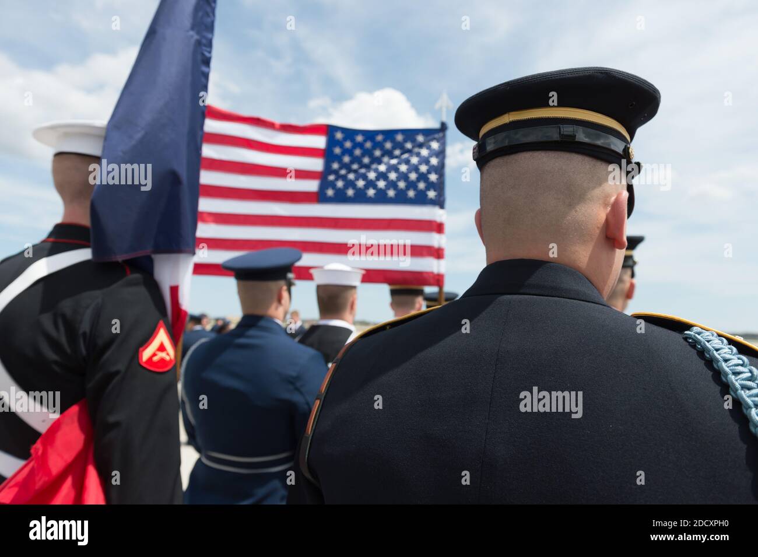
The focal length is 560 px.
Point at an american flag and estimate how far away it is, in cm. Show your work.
Pixel: (323, 197)
Edges: (201, 181), (444, 213)
Apparent span = sqrt((444 - 201)**2 + (213 - 181)**2) = 245 px
Real span ~ 140.0 cm
Depth = focal length * real span / apparent span = 560 * 140.0 / 245 = 320.0 cm
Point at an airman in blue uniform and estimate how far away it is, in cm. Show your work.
Pixel: (249, 391)
Edges: (231, 503), (272, 250)
Apparent span = sqrt((272 - 231)**2 + (503 - 250)**2) = 256 px
Real span ~ 82.8 cm
Depth = focal length * real span / apparent span = 560 * 82.8 / 256 = 181.1 cm
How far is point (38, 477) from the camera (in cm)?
106.4
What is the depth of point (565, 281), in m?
0.819
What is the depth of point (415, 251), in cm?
309.5
